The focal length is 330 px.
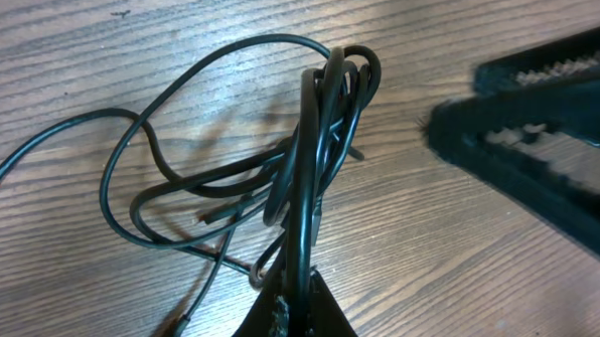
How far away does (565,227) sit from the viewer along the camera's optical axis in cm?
9.6

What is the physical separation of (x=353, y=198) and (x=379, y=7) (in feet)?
0.50

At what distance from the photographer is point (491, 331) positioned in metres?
0.34

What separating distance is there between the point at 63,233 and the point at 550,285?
463 mm

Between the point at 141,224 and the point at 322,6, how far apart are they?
0.20 m

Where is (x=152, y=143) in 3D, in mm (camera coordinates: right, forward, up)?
(-94, 208, 16)

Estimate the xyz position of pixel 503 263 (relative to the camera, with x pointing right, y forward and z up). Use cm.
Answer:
(20.9, 33.2, -9.7)

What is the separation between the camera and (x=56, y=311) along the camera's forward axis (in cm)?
19.9

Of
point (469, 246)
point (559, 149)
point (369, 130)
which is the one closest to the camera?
point (369, 130)

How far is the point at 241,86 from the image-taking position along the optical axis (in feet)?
0.73

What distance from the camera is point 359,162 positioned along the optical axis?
0.26 metres

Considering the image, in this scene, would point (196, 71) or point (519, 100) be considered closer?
point (519, 100)

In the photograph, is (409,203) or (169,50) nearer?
(169,50)

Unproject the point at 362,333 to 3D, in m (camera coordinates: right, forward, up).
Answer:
(0.054, 0.280, -0.142)

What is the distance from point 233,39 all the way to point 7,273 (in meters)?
0.20

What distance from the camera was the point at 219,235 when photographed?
229mm

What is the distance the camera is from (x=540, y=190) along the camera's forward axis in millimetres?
98

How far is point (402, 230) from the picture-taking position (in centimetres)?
28.3

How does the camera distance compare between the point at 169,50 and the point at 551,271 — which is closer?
the point at 169,50

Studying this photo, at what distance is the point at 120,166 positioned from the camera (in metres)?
0.20

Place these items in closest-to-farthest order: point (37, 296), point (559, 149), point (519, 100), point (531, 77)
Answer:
point (519, 100) → point (531, 77) → point (37, 296) → point (559, 149)

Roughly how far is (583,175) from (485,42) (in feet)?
0.67

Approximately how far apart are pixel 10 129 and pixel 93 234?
2.94 inches
